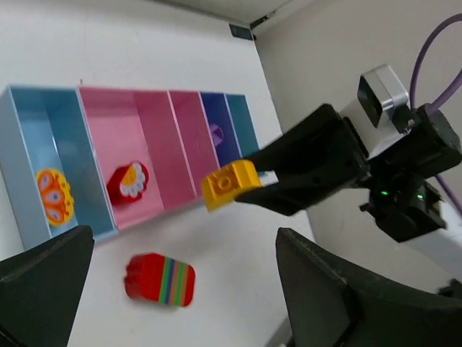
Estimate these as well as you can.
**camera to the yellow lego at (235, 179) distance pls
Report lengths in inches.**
13 in

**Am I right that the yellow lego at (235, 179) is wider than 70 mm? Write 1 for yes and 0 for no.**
0

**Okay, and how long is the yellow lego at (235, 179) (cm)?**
6 cm

